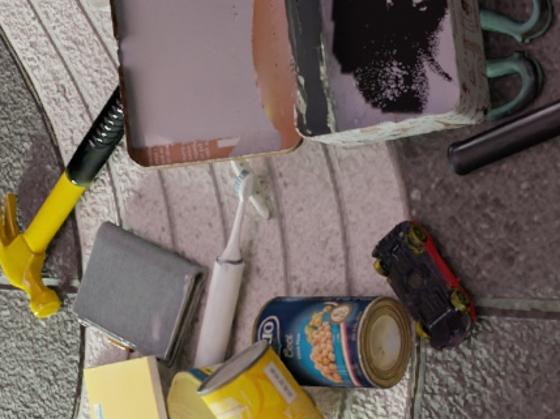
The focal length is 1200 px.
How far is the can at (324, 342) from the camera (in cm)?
96.8
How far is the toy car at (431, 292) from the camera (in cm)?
93.1
